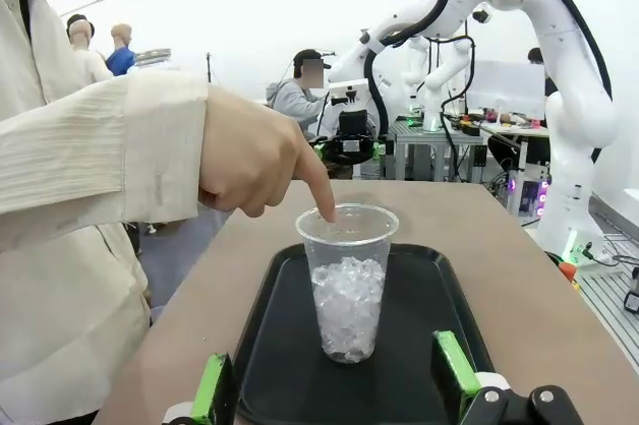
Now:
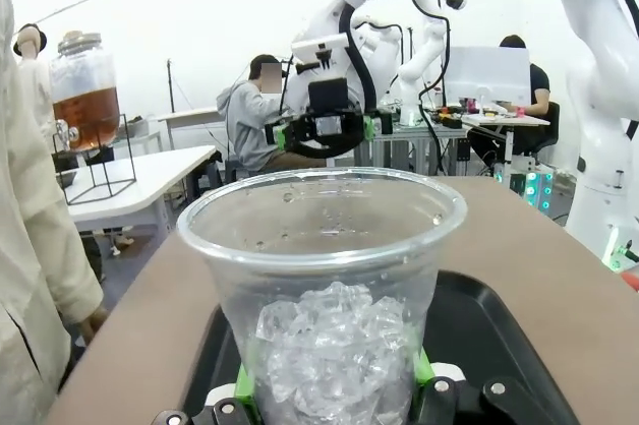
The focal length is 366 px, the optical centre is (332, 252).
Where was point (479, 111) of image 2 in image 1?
[497, 121]
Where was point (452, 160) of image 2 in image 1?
[470, 164]
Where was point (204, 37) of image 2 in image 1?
[243, 33]
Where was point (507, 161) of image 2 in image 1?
[520, 168]
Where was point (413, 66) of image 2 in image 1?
[439, 76]
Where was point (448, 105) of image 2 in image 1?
[469, 112]
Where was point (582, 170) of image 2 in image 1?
[549, 183]
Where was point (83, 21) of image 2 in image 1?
[126, 11]
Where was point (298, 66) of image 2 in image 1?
[333, 99]
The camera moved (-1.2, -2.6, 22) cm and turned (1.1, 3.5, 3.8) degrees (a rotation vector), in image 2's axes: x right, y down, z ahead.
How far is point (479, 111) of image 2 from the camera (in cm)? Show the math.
In image 1: (497, 121)
Lens distortion: too large to triangulate
Depth ~ 220.5 cm
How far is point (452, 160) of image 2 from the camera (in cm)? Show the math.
In image 1: (470, 164)
Lens distortion: too large to triangulate
Depth ~ 222.6 cm
